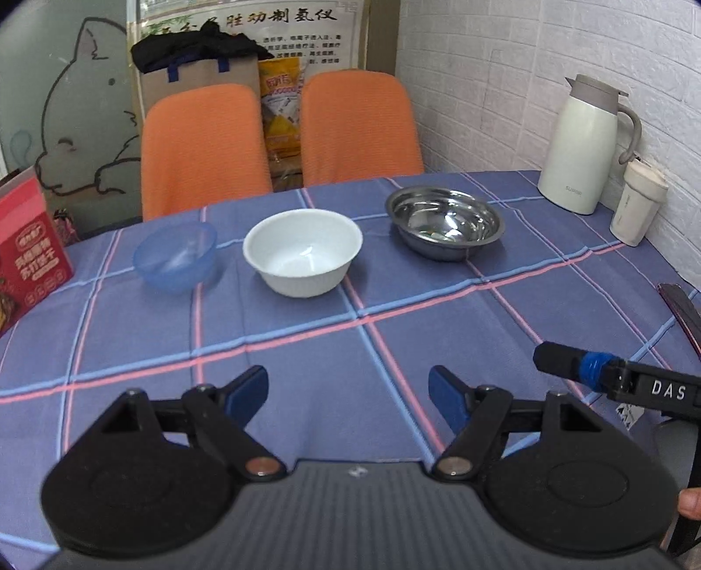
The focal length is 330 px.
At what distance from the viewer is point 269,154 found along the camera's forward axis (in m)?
1.078

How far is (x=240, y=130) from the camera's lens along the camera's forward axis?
72.7cm

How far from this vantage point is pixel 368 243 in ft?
1.271

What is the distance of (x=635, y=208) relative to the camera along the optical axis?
0.395 m

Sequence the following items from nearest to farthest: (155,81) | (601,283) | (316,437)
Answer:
(316,437)
(601,283)
(155,81)

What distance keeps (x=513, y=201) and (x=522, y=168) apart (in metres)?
0.322

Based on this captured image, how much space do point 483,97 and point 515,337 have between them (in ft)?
2.649

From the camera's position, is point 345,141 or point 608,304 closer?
point 608,304

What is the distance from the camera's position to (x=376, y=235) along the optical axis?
40.1 cm

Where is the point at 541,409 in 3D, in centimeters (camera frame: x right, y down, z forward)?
(5.6, 3.7, 8.6)

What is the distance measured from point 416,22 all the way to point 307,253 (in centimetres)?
115.7

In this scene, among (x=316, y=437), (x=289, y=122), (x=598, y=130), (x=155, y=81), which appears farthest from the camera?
(x=289, y=122)

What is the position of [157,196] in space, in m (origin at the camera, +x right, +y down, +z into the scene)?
(-0.553, -0.257, 0.732)

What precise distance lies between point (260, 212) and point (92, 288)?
258 mm

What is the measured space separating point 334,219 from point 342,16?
1.179 metres

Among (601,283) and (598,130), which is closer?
(601,283)

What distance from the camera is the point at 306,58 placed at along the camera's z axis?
1045 millimetres

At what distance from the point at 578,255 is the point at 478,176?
26.1 cm

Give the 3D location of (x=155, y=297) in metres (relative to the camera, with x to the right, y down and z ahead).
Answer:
(-0.223, 0.007, 0.304)

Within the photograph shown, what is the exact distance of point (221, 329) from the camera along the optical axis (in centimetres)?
28.1

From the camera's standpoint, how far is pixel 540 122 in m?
0.624

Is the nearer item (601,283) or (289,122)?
(601,283)

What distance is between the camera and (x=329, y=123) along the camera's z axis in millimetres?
833
